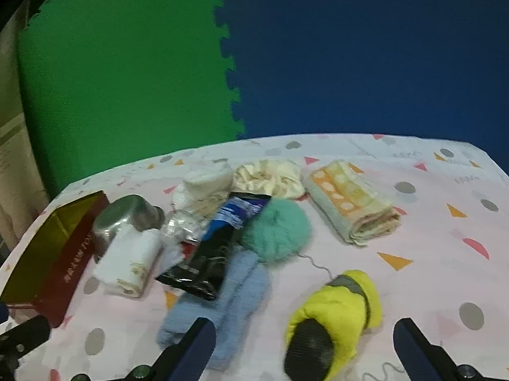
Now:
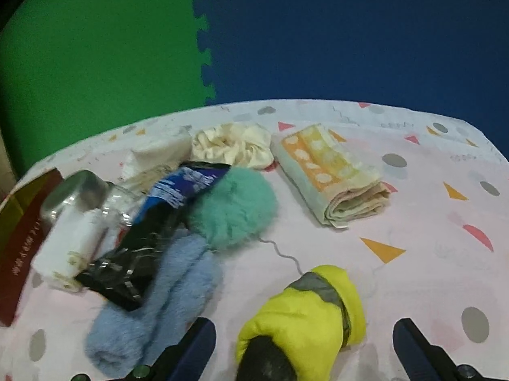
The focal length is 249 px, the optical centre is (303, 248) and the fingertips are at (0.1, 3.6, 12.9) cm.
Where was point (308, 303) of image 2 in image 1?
[341, 294]
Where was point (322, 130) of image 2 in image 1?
[343, 165]
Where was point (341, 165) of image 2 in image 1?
[360, 195]
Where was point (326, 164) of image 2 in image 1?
[349, 194]
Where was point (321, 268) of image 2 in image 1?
[349, 272]
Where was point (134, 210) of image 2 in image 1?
[199, 230]
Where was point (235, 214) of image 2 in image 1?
[280, 235]
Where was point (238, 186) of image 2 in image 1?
[280, 213]
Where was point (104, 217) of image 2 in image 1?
[165, 236]
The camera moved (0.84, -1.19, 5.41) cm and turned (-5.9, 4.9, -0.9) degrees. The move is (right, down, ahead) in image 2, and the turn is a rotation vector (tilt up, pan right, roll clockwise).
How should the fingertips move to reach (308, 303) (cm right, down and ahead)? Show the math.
In image 1: (341, 294)
Lens distortion: small
Without the rotation = (341, 294) rotated by (5.9, -4.9, 0.9) degrees = (319, 268)
Shift in y = 268 - 303 = -35 px
Pixels from centre = 268 - 248 = 20 px
Depth = (focal length * move down - pixels from centre * move ahead) / shift = (249 * (-1.19) - 20 * 5.41) / (-35) = (-296.31 - 108.2) / (-35) = -404.51 / (-35) = 11.6 cm
Right of the camera = (x - centre x) * depth / focal length = (308 - 303) * 11.6 / 249 = 0.2 cm
Down from the camera = (y - centre y) * depth / focal length = (303 - 248) * 11.6 / 249 = 2.6 cm
From the fingertips = (right, down, depth) - fingertips = (0.2, 2.6, 11.6) - (0.1, 3.6, 12.9) = (0.1, -1.0, -1.3) cm
Between the fingers? maybe
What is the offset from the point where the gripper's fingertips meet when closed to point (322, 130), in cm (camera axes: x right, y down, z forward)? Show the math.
In image 1: (343, 165)
Lens distortion: small
Without the rotation = (343, 165) rotated by (5.9, -4.9, 0.9) degrees = (324, 137)
Shift in y = 137 - 130 = 7 px, too small to triangulate
Estimated depth: about 24.0 cm
Right of the camera: about 2.0 cm
Down from the camera: about -12.4 cm
From the fingertips = (right, down, depth) - fingertips = (2.0, -12.4, 24.0) - (0.1, 3.6, 12.9) = (1.9, -16.0, 11.1) cm
Between the fingers? no
